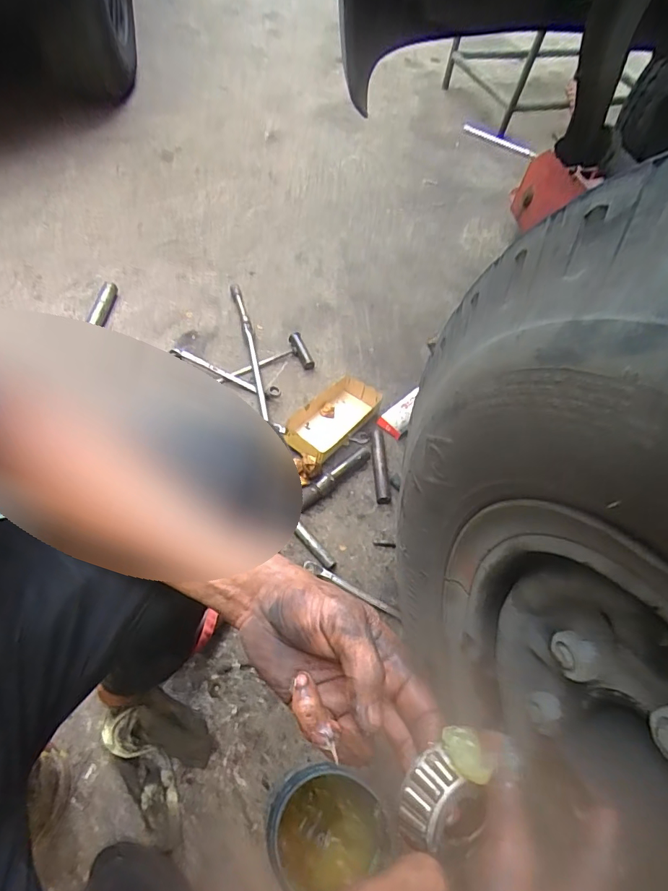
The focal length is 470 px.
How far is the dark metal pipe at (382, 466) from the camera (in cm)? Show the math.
Edges: (375, 426), (384, 505)
Physical size ≈ 15.8 cm
Size in pixels = √((384 - 375)² + (505 - 426)²) = 80 px
Depth = focal length × physical size / size in pixels = 470 × 15.8 / 80 = 92.8 cm
